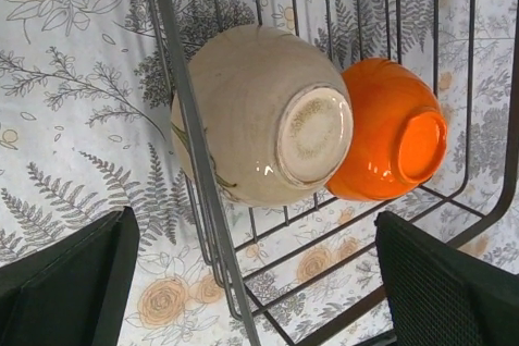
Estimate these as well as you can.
Relative position in the image: is the beige bowl at (269, 85) right or left of the glossy orange bowl at (397, 150)?
left
In the image, is the glossy orange bowl at (397, 150) up or down from the beige bowl at (269, 85)?
down
